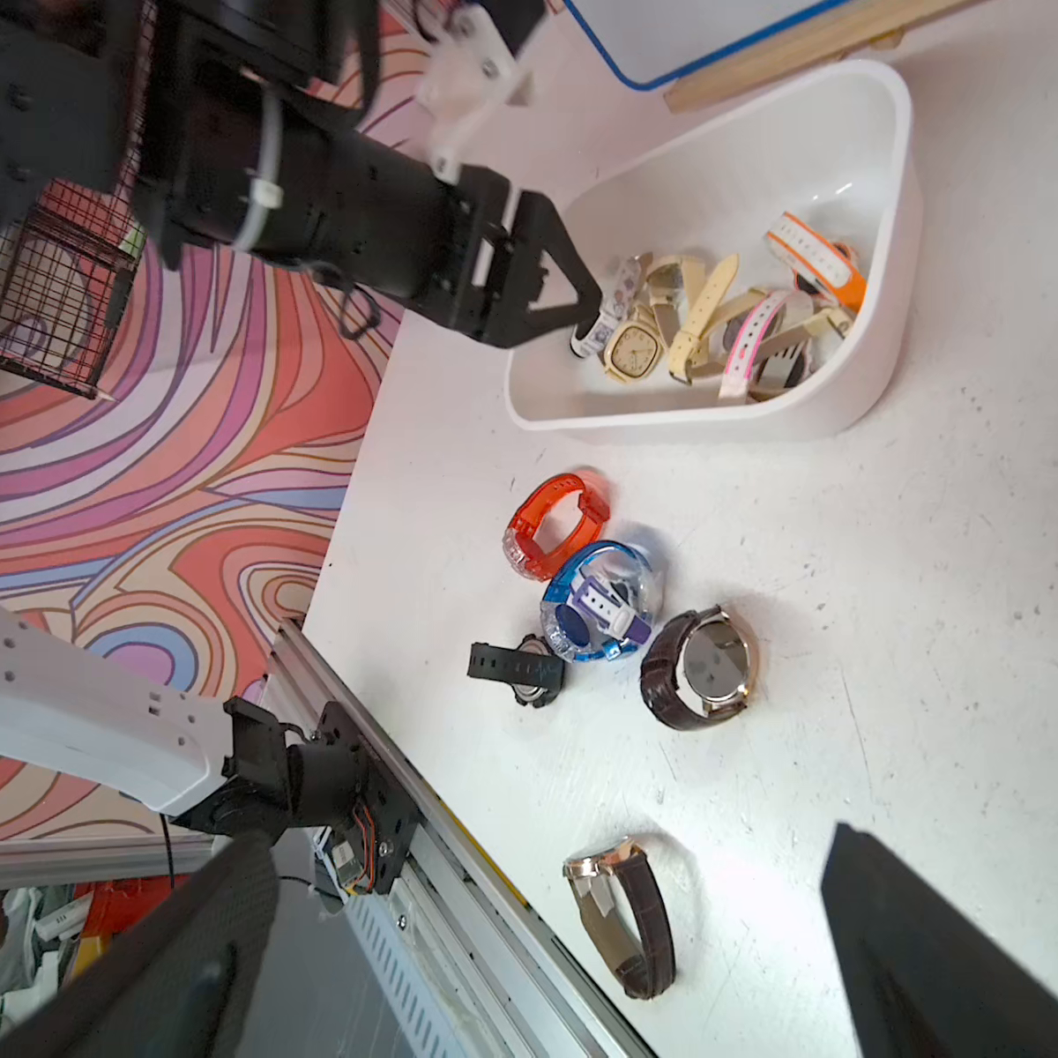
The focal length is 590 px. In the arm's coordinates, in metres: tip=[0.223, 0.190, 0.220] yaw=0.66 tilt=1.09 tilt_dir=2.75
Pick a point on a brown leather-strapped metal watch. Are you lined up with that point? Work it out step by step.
Brown leather-strapped metal watch: pixel (624, 915)
Spot straight below the gripper: (935, 836)
Gap right in the image ≈ -0.154 m
Gap up in the image ≈ -0.040 m
Image right, in the arm's axes = (cos(yaw), sin(yaw)) = (cos(0.66), sin(0.66)) = (0.790, 0.613)
Image up, in the arm's axes = (-sin(yaw), cos(yaw)) = (-0.613, 0.790)
Move = gap right × image right + gap up × image up = -0.154 × (0.790, 0.613) + (-0.040) × (-0.613, 0.790) = (-0.097, -0.126) m
New position = tip + move = (0.223, 0.190) + (-0.097, -0.126) = (0.126, 0.064) m
Length of the move = √((-0.097)² + (-0.126)²) = 0.159 m
Lined up (within 0.02 m)? 0.159 ≥ 0.02, so no
